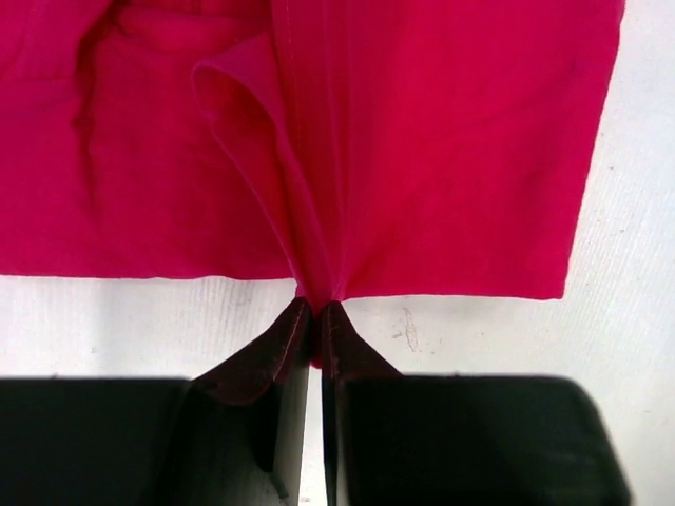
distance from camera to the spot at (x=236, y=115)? About 16.7 cm.
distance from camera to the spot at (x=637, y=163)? About 23.1 cm.
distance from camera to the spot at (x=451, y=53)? About 17.6 cm.
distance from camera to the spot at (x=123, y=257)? About 18.9 cm.
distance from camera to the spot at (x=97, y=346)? About 21.6 cm.
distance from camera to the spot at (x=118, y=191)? About 17.9 cm.
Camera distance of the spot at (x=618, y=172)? Depth: 23.1 cm.
